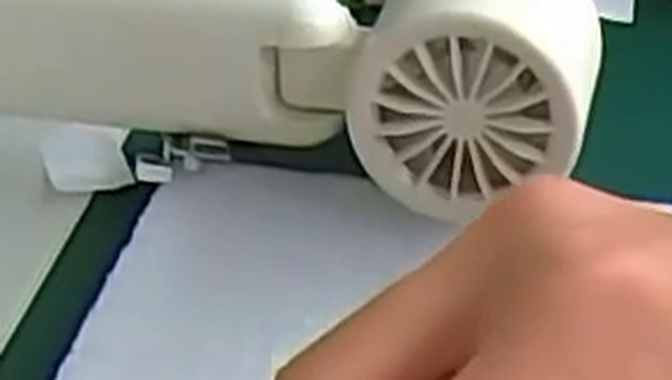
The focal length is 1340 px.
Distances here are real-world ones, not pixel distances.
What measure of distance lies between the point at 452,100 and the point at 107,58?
9.1 cm

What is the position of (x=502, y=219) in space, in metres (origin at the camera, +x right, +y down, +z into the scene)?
(0.025, 0.005, 0.203)

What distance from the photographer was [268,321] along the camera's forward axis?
0.309m

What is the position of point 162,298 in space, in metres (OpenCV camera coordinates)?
(-0.040, 0.025, 0.317)

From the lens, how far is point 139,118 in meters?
0.346

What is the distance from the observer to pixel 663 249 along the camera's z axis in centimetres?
19.2

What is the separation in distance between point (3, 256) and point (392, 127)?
0.374 ft

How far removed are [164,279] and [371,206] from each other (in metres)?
0.052

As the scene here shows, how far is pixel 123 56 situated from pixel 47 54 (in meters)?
0.019

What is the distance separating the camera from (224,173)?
0.343m

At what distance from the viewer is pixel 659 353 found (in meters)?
0.182

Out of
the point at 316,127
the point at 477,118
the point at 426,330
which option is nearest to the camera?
the point at 426,330

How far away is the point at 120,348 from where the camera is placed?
0.309 m

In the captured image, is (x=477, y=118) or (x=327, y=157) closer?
(x=477, y=118)

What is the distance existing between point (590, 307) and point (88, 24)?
0.190 meters

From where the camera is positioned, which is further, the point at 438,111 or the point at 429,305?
the point at 438,111

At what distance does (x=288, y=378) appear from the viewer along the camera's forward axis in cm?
21.4

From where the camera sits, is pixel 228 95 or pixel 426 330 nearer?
pixel 426 330

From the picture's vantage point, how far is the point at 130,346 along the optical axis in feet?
1.013

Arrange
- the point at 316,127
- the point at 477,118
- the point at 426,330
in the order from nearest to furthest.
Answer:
1. the point at 426,330
2. the point at 477,118
3. the point at 316,127

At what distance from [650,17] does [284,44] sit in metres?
0.126

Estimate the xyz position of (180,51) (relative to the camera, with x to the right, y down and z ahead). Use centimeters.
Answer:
(-3.8, -3.4, 33.2)

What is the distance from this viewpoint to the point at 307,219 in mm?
332
